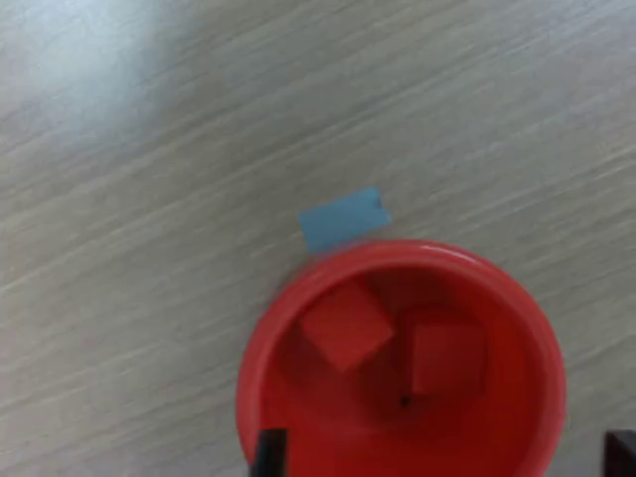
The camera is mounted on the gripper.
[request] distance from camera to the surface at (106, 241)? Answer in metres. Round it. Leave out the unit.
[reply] 0.24
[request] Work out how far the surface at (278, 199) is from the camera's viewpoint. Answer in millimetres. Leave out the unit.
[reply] 239
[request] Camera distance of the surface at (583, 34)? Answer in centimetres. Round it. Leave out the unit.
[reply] 24
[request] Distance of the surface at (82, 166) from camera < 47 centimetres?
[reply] Yes
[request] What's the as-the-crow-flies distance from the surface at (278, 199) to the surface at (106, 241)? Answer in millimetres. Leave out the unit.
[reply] 69
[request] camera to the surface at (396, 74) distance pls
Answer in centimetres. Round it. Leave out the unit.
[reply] 24
